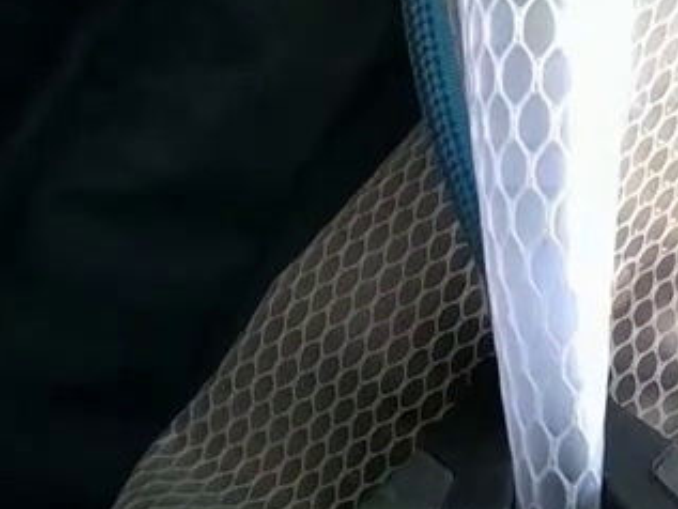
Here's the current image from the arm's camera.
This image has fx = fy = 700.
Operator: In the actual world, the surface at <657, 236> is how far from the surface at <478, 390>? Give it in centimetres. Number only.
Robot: 4.7
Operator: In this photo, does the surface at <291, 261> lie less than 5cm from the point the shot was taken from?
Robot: No
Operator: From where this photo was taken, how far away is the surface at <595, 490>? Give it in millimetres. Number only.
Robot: 65
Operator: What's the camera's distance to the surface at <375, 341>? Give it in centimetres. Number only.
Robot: 11.1
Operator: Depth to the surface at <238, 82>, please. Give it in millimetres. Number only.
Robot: 116
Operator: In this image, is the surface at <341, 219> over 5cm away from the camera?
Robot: Yes
